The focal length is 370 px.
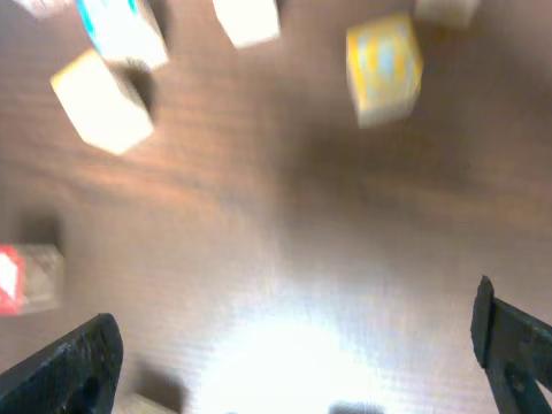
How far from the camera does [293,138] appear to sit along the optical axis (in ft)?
0.665

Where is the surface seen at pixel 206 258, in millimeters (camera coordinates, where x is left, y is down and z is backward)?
(38, 28, -205)

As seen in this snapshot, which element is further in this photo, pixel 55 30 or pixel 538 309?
pixel 55 30

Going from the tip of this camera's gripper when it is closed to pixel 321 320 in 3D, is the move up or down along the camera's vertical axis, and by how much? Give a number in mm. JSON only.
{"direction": "down", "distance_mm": 23}

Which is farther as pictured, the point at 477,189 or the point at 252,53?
the point at 252,53

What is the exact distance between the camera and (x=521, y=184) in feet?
0.582

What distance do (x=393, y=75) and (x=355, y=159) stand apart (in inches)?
1.82

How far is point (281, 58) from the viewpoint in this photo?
0.209 meters

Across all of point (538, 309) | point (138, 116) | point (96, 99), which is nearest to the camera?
point (538, 309)

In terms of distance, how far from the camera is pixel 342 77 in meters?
0.201

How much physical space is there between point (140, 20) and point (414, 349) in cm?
22.1

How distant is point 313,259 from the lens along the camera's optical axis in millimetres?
193

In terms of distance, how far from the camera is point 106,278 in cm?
21.5

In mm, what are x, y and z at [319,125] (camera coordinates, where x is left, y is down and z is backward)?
(-23, -44, -201)

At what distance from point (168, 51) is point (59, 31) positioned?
0.257 feet

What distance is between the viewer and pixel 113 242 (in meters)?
0.217

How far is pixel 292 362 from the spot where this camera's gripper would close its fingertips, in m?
0.105

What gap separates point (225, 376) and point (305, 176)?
113 mm

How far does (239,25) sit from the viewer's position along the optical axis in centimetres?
21.3

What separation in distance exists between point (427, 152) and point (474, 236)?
0.048 metres

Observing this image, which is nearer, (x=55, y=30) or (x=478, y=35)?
(x=478, y=35)

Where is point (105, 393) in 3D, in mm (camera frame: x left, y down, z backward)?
(40, 44, -89)

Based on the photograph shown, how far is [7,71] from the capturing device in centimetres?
24.5

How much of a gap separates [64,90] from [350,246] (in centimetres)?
17.0

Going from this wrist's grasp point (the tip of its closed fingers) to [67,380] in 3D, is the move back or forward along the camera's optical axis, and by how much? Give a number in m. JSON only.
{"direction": "back", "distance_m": 0.019}

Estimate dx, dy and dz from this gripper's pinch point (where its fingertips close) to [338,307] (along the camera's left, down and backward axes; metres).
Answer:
(-0.029, 0.017, -0.093)

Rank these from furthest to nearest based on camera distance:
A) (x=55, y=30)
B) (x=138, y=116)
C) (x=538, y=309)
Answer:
(x=55, y=30), (x=138, y=116), (x=538, y=309)
